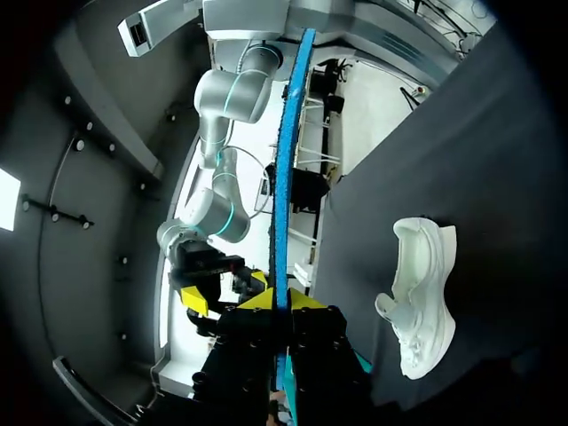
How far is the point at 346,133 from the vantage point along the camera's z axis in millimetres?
2755

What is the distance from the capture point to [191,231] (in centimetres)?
36.6

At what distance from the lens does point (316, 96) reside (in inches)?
133.86

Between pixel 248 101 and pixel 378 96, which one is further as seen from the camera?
pixel 378 96

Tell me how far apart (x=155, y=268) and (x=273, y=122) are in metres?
3.640

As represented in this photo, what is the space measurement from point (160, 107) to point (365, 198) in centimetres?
359.3

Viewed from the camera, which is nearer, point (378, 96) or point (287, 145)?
point (287, 145)

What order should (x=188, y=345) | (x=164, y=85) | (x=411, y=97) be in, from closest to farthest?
(x=411, y=97)
(x=164, y=85)
(x=188, y=345)

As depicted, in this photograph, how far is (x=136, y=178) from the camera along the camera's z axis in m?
2.375

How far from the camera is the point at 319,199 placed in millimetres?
2541

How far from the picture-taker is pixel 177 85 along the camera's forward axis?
2590mm

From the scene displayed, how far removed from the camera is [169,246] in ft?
1.067

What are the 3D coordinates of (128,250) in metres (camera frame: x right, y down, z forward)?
(-2.627, 0.565, 2.358)

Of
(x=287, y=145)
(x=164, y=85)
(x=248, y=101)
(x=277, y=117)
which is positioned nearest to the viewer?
(x=287, y=145)

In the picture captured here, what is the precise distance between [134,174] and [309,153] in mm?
3126

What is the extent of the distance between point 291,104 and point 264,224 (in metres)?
3.173

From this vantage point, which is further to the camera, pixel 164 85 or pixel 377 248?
pixel 164 85

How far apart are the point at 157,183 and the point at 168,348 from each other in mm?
3179

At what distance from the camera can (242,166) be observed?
3.363 m

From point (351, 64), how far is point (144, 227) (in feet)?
15.848

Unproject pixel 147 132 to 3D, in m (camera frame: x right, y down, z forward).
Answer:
(-2.273, -1.433, 2.318)

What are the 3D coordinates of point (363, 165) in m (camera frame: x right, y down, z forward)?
(0.301, -0.194, 0.634)

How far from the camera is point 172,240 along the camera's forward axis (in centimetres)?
33.1
